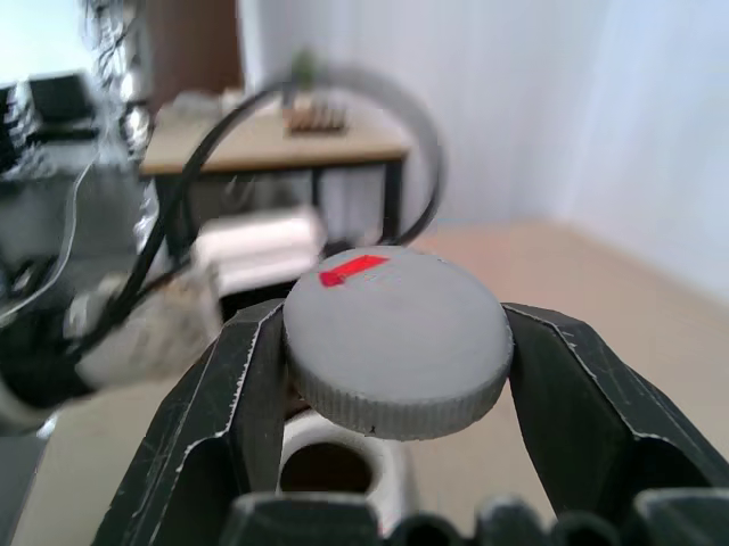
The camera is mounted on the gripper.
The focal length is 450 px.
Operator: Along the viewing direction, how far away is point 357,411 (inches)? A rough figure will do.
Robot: 3 inches
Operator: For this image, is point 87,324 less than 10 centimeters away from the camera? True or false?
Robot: false
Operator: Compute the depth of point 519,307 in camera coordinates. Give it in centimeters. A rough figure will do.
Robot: 9 centimeters
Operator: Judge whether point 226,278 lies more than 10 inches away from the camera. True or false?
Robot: false
